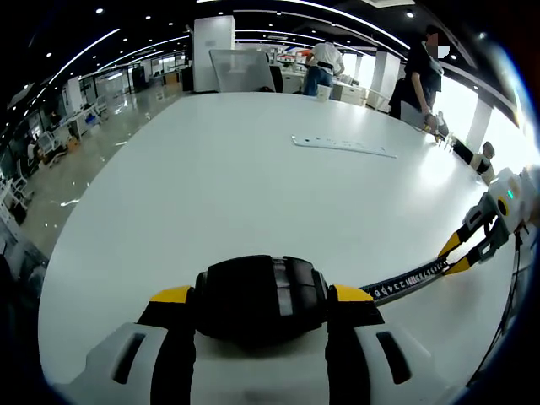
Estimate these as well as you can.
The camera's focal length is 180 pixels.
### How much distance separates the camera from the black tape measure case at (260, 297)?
71 mm

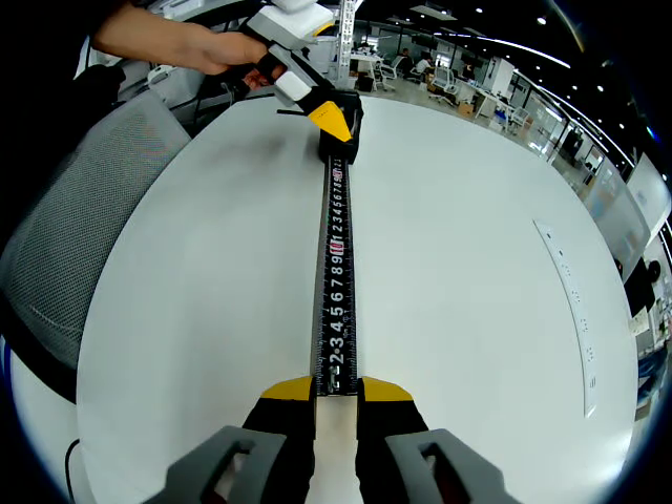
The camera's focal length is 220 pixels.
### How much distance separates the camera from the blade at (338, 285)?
146 mm

